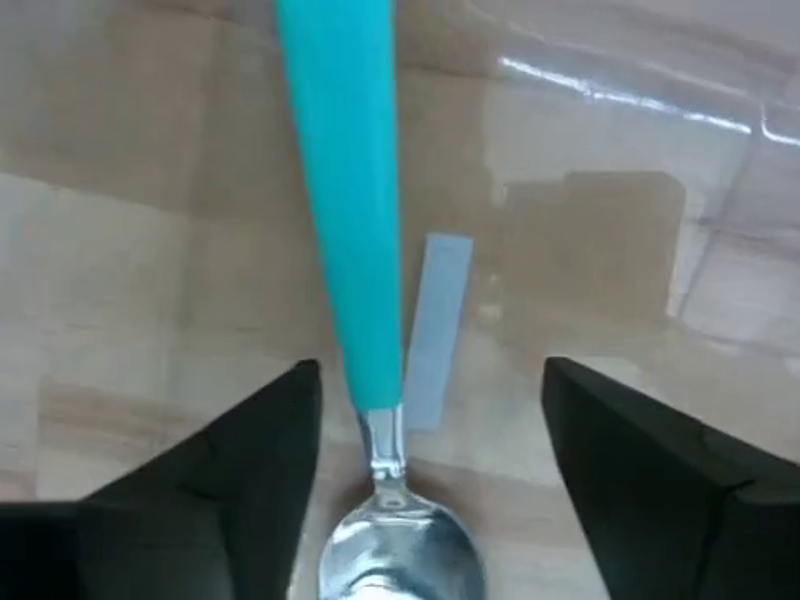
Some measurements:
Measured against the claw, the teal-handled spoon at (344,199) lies left.
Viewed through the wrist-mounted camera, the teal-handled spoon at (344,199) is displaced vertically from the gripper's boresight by 1.6in up.
